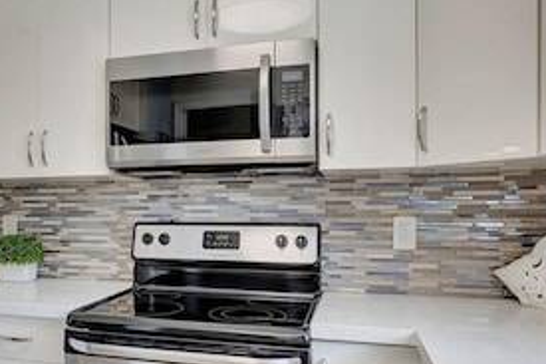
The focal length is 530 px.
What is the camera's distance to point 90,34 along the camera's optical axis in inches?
78.9

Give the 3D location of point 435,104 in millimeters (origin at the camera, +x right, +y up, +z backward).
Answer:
(469, 225, -1775)

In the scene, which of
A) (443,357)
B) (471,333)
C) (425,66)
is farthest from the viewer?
(425,66)

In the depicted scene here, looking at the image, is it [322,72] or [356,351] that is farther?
[322,72]

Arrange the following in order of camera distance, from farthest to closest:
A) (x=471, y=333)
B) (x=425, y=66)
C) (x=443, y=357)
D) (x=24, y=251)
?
(x=24, y=251) → (x=425, y=66) → (x=471, y=333) → (x=443, y=357)

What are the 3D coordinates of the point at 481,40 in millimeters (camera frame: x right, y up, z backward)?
(551, 381, -1661)

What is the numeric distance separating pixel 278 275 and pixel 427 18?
99 cm

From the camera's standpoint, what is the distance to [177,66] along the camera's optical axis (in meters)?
1.90

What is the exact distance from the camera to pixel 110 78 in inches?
76.7

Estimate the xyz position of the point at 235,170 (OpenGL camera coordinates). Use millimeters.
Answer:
(-161, 40, -2062)

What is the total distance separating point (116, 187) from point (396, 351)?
136 centimetres

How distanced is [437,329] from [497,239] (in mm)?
676

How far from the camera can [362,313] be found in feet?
5.58

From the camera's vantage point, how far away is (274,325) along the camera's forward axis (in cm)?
153

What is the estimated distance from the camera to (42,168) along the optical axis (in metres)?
2.01

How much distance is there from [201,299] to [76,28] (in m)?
1.15

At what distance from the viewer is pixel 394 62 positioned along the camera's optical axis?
186 centimetres

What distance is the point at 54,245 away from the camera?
7.59ft

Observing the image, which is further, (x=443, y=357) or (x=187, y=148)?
(x=187, y=148)

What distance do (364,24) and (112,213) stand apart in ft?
4.12

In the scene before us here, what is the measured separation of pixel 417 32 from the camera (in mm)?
1840

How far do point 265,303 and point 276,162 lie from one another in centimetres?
51

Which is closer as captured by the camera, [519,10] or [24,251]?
[519,10]
